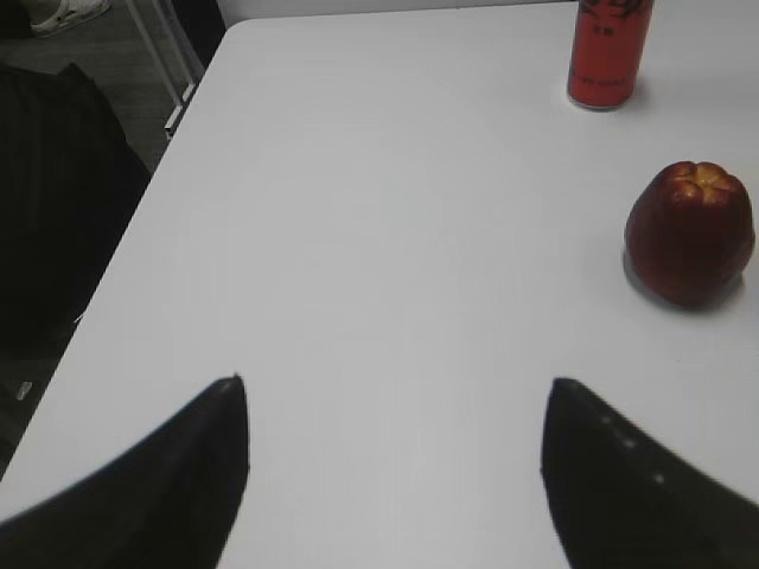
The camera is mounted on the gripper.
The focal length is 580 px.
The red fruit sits three hundred twenty-five millimetres from the camera.
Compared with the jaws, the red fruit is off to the right.
